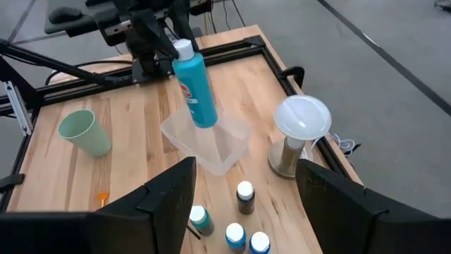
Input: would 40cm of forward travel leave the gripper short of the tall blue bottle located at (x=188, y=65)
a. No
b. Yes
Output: a. No
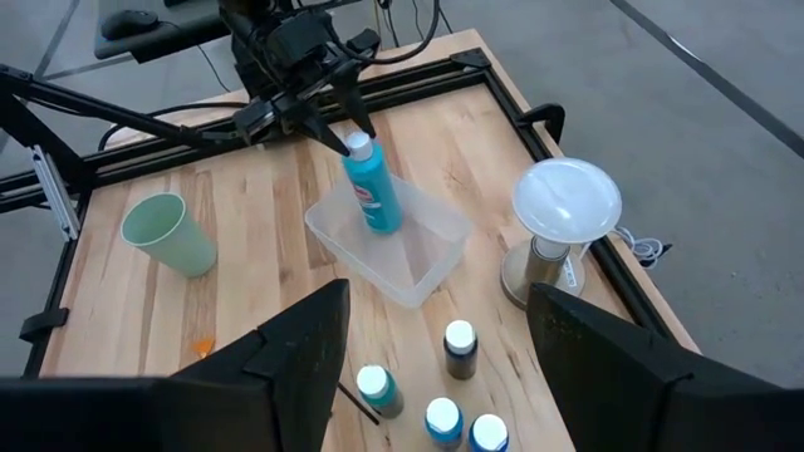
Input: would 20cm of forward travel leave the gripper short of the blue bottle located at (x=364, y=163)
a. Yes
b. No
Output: a. Yes
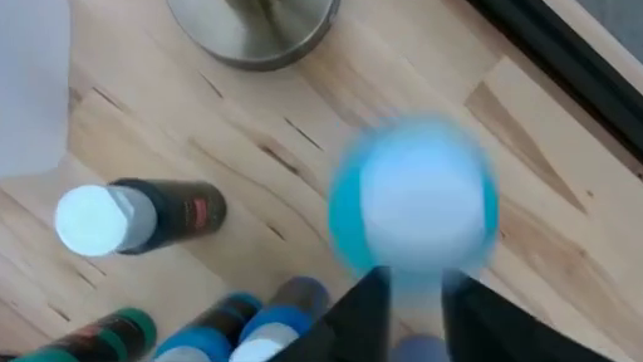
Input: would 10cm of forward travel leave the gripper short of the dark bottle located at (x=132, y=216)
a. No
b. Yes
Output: a. No
